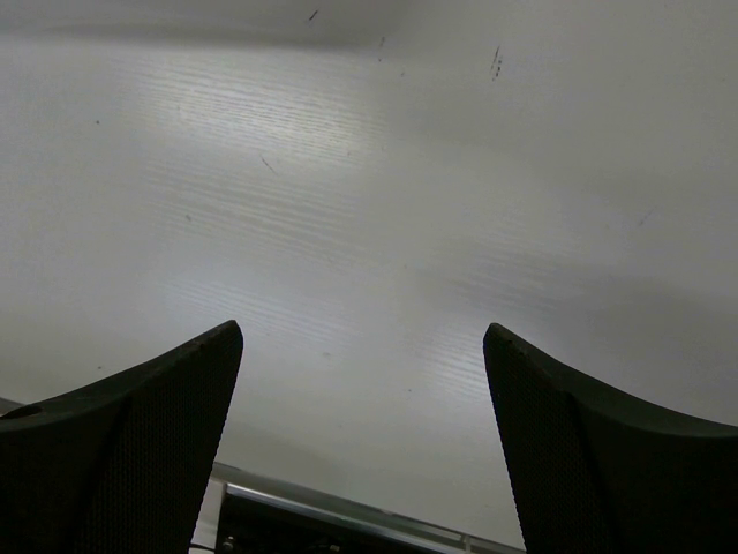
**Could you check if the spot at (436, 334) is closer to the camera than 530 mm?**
yes

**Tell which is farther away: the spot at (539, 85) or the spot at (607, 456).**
The spot at (539, 85), by depth.

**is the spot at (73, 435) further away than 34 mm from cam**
yes

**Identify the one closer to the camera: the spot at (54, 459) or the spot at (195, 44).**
The spot at (54, 459) is nearer.

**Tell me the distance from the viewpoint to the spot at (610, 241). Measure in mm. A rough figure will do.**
It's about 285 mm away.

